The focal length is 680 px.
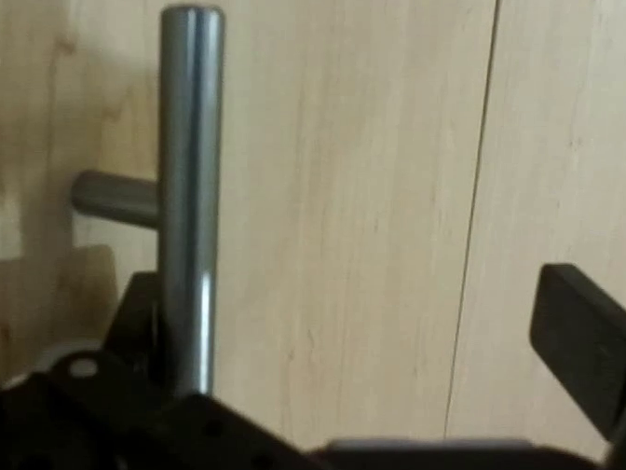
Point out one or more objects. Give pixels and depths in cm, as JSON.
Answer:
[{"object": "upright steel bar handle", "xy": [191, 148], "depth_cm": 12.8}]

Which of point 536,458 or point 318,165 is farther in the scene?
point 318,165

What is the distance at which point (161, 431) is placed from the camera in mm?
90

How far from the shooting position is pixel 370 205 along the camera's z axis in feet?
1.162

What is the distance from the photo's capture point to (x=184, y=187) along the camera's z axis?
12.9 centimetres

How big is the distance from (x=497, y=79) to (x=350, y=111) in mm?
132

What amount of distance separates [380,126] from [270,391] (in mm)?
140

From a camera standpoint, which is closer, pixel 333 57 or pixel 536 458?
pixel 536 458

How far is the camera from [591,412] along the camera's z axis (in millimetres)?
145

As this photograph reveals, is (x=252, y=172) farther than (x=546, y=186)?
No

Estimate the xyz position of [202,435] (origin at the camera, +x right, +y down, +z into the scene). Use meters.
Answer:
(-0.015, 0.026, 0.089)

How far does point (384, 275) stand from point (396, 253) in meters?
0.015

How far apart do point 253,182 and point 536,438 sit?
0.414 m

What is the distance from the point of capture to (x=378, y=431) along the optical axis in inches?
16.34

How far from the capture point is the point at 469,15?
38.1cm

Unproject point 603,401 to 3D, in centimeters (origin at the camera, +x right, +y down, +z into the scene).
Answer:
(5.6, 3.2, 14.2)

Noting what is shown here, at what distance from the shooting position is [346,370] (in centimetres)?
37.2

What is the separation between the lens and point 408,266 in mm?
394
